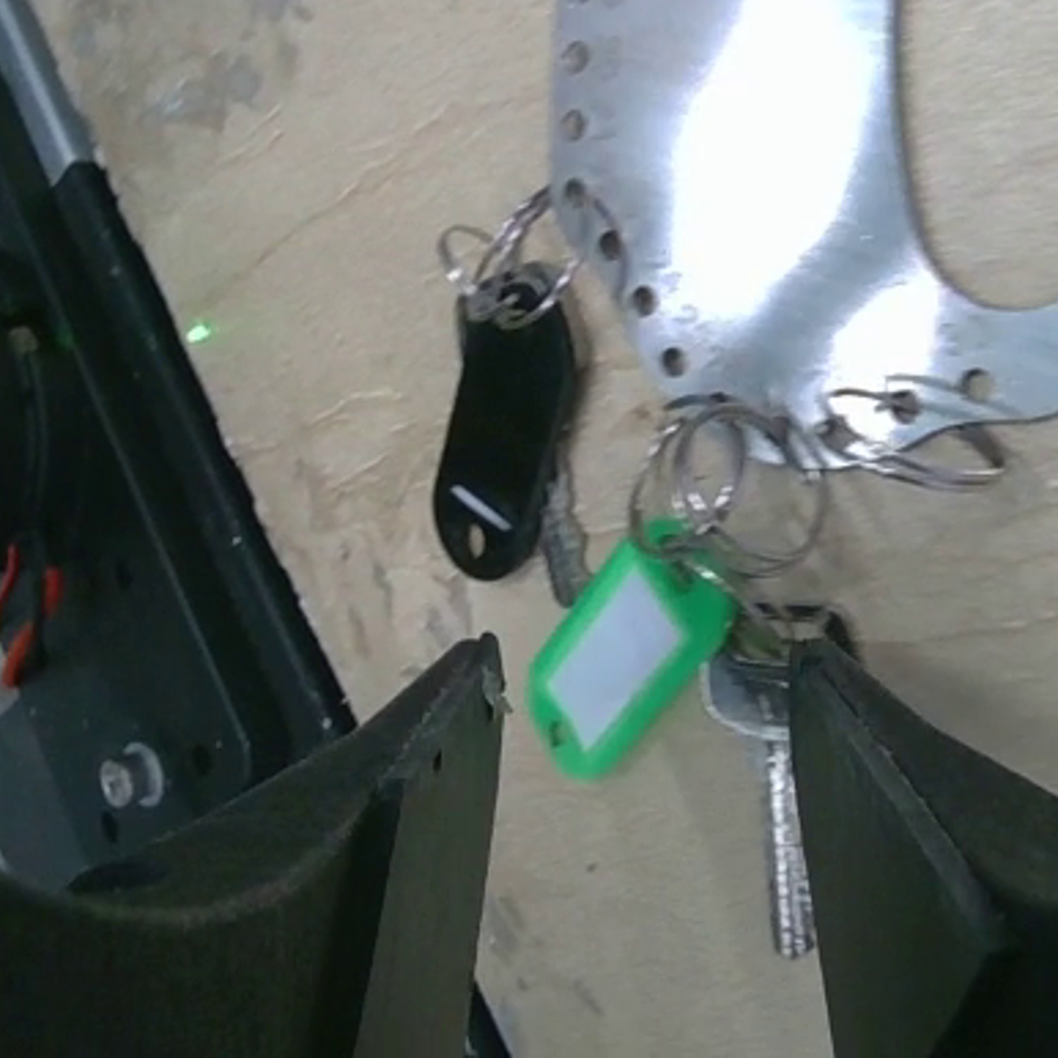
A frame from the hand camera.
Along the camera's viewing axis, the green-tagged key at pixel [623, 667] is 17.6 cm out.
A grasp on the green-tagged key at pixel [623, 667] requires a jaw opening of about 2.1 cm.
